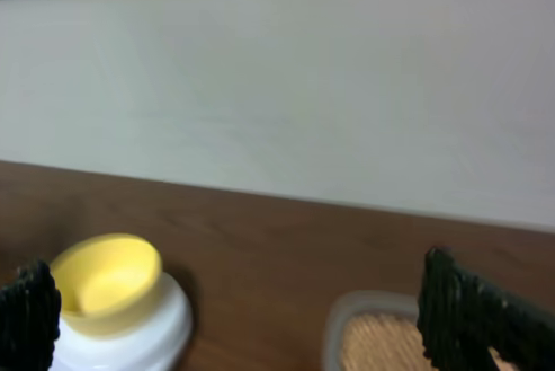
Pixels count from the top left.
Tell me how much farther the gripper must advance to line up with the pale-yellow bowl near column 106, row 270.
approximately 26.9 cm
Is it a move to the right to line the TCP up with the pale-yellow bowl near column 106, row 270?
no
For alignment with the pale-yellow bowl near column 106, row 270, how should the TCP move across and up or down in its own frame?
left: 15.0 cm / down: 22.0 cm
